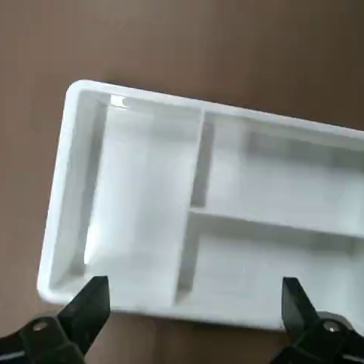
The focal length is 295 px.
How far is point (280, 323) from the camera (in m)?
0.204
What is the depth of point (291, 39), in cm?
23.1
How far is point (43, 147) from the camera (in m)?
0.218
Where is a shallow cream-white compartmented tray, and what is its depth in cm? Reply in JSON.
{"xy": [223, 209], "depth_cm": 22.8}
